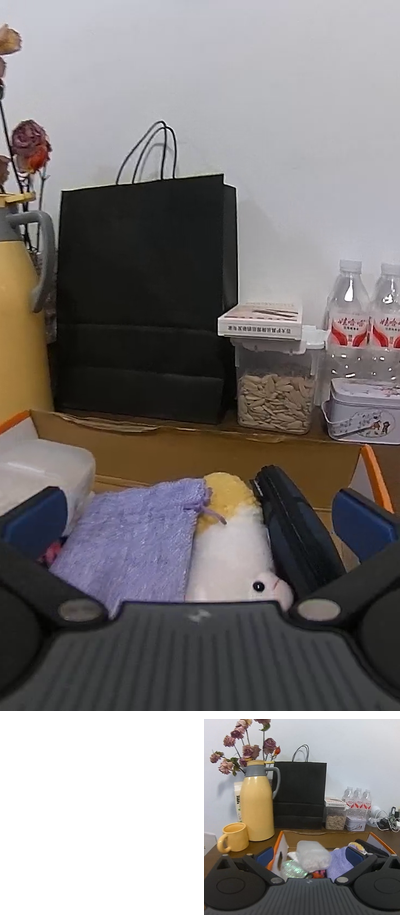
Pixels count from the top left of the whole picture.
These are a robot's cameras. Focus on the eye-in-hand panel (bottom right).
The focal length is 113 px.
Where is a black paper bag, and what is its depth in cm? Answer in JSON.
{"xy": [300, 794], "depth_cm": 51.5}
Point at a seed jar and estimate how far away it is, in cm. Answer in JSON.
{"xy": [335, 818], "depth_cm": 54.3}
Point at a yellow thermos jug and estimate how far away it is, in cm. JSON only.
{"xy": [256, 809], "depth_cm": 37.5}
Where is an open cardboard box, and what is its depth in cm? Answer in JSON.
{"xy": [325, 839], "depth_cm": 38.1}
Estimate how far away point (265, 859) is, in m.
0.113
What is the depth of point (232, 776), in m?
0.550
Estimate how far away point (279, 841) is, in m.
0.303
